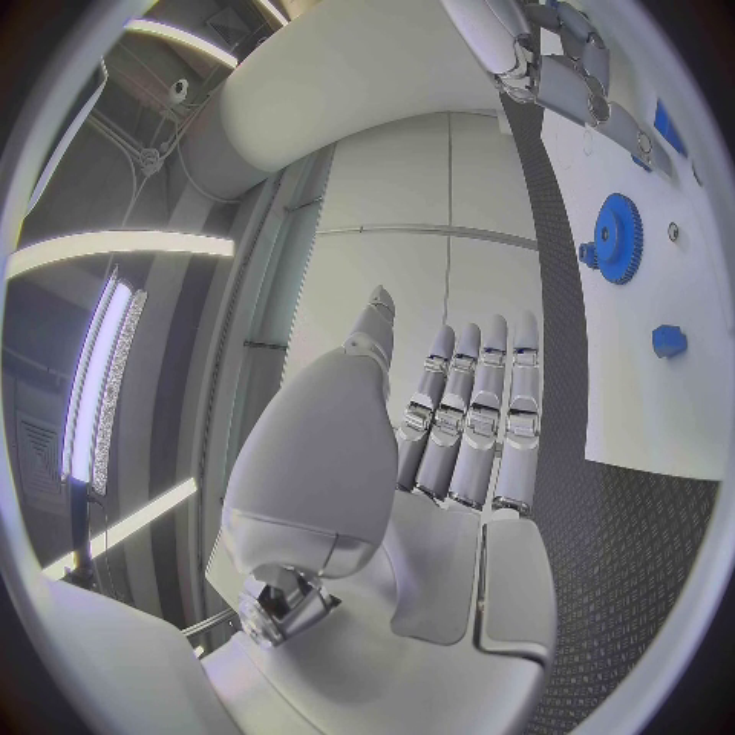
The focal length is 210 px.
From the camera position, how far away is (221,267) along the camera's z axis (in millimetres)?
1548

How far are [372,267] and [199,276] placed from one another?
1689 mm

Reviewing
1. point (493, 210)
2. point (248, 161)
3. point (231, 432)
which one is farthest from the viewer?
point (231, 432)

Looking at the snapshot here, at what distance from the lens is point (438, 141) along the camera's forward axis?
103.0cm

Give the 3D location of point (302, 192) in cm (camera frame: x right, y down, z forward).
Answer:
(-81.6, -169.2, 209.1)

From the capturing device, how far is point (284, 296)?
189.1cm

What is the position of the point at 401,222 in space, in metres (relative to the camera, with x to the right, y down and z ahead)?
(0.173, -0.660, 1.067)

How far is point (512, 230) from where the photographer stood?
844 millimetres

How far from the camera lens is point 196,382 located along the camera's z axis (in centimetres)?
136.6

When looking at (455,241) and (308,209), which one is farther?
(308,209)

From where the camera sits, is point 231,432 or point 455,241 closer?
point 455,241

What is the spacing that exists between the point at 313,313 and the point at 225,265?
1.109 metres

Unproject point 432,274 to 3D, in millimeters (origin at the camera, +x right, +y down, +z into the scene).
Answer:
(306, -377, 981)

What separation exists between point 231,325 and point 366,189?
141.2 cm

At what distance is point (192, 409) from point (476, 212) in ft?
7.423

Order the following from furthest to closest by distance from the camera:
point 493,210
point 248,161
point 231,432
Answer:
point 231,432, point 248,161, point 493,210

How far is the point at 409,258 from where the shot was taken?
1.035m

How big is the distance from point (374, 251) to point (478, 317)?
629mm

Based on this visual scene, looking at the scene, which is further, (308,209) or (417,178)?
(308,209)

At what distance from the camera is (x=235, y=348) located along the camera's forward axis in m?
1.672

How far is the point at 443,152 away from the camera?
101.2 centimetres

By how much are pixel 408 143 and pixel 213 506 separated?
279.5cm

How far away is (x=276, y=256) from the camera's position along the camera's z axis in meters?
1.990
